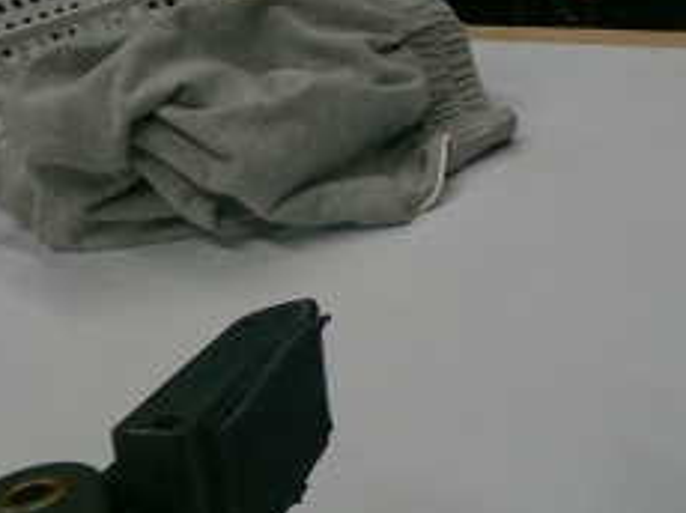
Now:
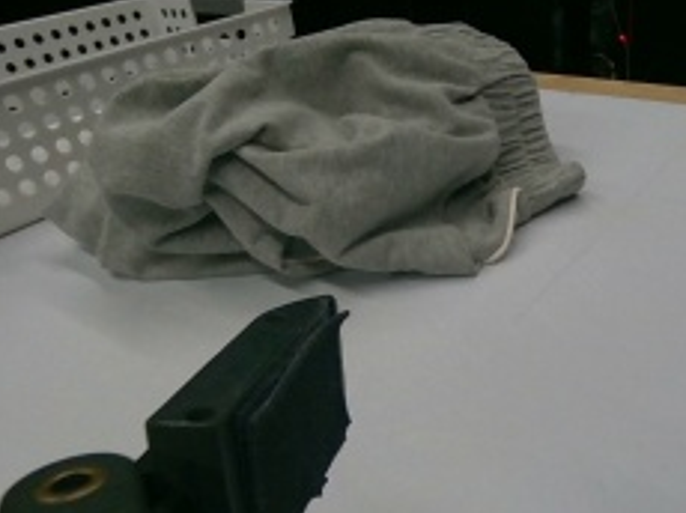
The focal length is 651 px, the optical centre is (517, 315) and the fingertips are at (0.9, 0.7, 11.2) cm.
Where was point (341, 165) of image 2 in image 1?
[262, 119]
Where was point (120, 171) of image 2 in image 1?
[40, 139]
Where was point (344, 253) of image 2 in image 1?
[274, 208]
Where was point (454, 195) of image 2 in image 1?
[386, 146]
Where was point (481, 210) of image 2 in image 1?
[415, 159]
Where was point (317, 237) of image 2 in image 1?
[245, 192]
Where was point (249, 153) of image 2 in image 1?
[168, 113]
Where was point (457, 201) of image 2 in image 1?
[390, 152]
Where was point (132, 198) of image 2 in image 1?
[56, 166]
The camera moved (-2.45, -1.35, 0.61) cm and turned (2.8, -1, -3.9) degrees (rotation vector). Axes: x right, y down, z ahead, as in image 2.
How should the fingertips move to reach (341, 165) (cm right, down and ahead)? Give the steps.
In image 1: (262, 119)
Lens distortion: small
With the camera's turn undone = (262, 119) rotated by (-2.8, 1, 3.9) degrees = (291, 138)
Parallax in x = 291 - 341 = -50 px
Pixels from centre = 291 - 517 = -226 px
Depth = (focal length · move right - pixels from centre · move ahead) / parallax = (651 · (-2.45) - (-226) · 0.61) / (-50) = (-1594.95 - (-137.86)) / (-50) = -1457.09 / (-50) = 29.1 cm
Right of the camera = (x - centre x) · depth / focal length = (341 - 517) · 29.1 / 651 = -7.9 cm
Down from the camera = (y - centre y) · depth / focal length = (165 - 315) · 29.1 / 651 = -6.7 cm
Offset = (right, down, depth) - fingertips = (-7.9, -6.7, 29.1) - (0.9, 0.7, 11.2) = (-8.8, -7.4, 17.9) cm
If I closed now, would that point be between the fingertips? no
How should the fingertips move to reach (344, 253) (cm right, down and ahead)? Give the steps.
In image 1: (274, 208)
Lens distortion: small
With the camera's turn undone = (274, 208) rotated by (-2.8, 1, 3.9) degrees = (295, 225)
Parallax in x = 295 - 344 = -49 px
Pixels from centre = 295 - 517 = -222 px
Depth = (focal length · move right - pixels from centre · move ahead) / parallax = (651 · (-2.45) - (-222) · 0.61) / (-49) = (-1594.95 - (-135.42)) / (-49) = -1459.53 / (-49) = 29.8 cm
Right of the camera = (x - centre x) · depth / focal length = (344 - 517) · 29.8 / 651 = -7.9 cm
Down from the camera = (y - centre y) · depth / focal length = (253 - 315) · 29.8 / 651 = -2.8 cm
Offset = (right, down, depth) - fingertips = (-7.9, -2.8, 29.8) - (0.9, 0.7, 11.2) = (-8.8, -3.5, 18.6) cm
If I closed now, would that point be between the fingertips? no
